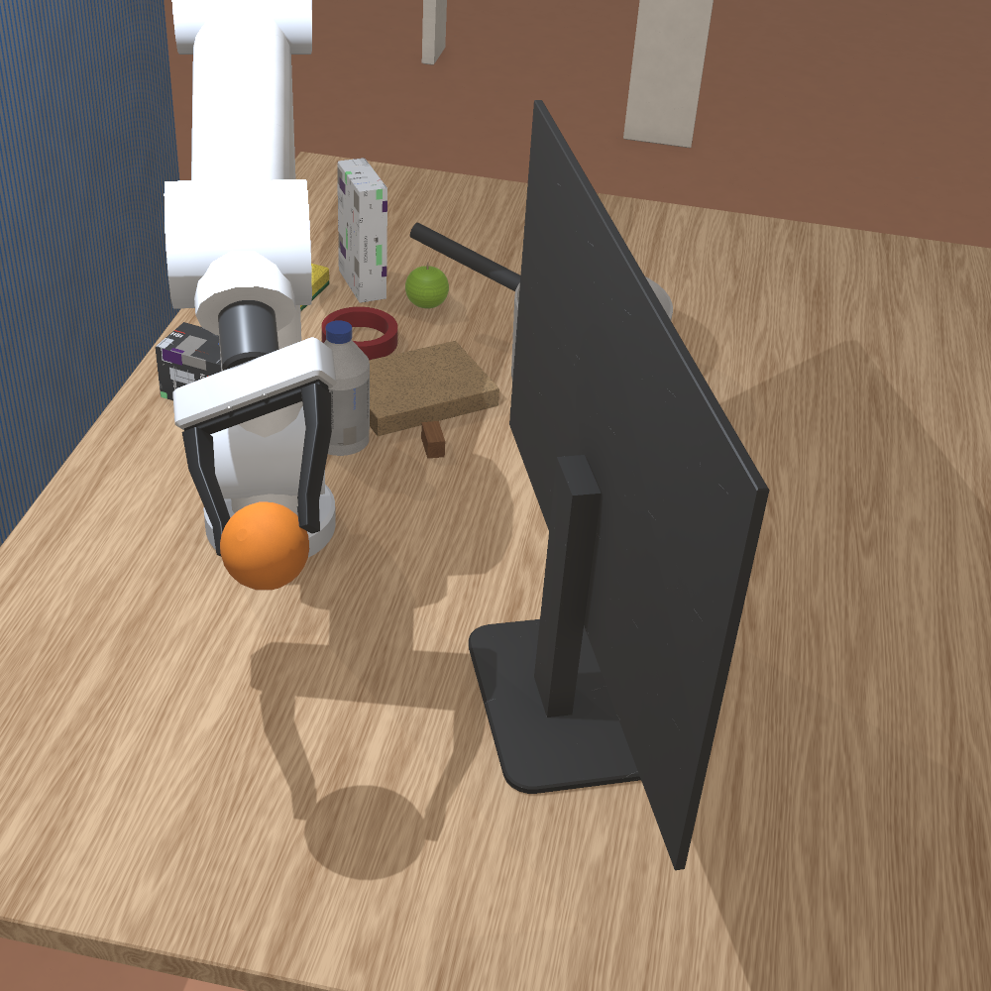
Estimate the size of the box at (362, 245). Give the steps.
Real size: about 19.3 cm
Edges: (361, 159), (363, 301)
Apparent size = sqrt((363 - 361)^2 + (301 - 159)^2) = 142 px
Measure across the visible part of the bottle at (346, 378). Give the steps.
Real size: about 16.3 cm
Edges: (344, 321), (350, 453)
Apparent size = sqrt((350 - 344)^2 + (453 - 321)^2) = 132 px
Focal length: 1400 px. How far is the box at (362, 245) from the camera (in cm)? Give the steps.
Distance from the camera = focal length * real size / apparent size = 1400 * 19.3 / 142 = 190.3 cm
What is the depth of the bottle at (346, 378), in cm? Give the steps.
Distance from the camera = focal length * real size / apparent size = 1400 * 16.3 / 132 = 172.9 cm
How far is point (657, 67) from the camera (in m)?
4.16
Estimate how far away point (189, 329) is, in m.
1.73
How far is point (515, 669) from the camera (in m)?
1.39
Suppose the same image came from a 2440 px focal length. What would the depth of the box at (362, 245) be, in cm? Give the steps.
Distance from the camera = focal length * real size / apparent size = 2440 * 19.3 / 142 = 331.6 cm
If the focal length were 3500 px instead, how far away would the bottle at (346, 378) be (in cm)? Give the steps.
Distance from the camera = focal length * real size / apparent size = 3500 * 16.3 / 132 = 432.2 cm
